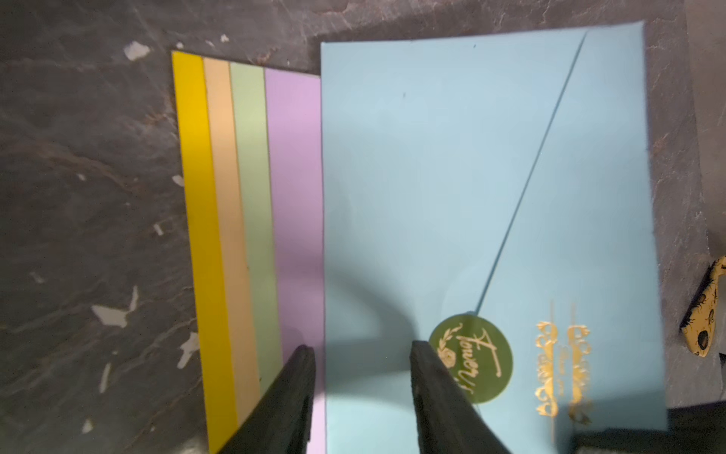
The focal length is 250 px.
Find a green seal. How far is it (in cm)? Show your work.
Pixel: (467, 341)
Opposite edges: (451, 317), (502, 391)
Size in pixels = √((502 − 451)² + (391 − 317)²) = 90 px
True size ≈ 3.5 cm
Distance = focal length × true size ÷ size in pixels = 250 × 3.5 ÷ 90 = 9.7 cm
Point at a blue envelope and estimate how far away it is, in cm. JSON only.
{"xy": [487, 174], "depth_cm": 10.3}
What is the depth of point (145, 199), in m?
0.08
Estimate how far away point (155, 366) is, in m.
0.08
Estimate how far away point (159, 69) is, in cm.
8.0
